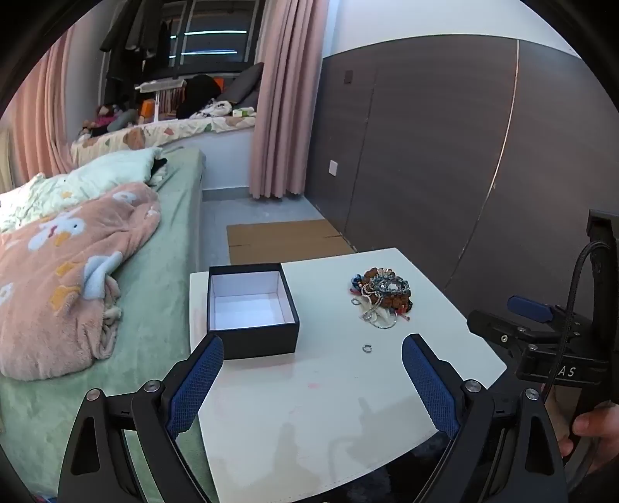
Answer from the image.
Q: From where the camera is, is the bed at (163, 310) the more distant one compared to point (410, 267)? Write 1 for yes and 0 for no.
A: 0
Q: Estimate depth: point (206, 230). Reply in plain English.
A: The distance between the lens and point (206, 230) is 132.4 centimeters.
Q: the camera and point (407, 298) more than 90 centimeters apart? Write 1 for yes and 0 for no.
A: 0
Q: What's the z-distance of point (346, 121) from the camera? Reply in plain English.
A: Measured from the camera, point (346, 121) is 118.2 centimeters away.
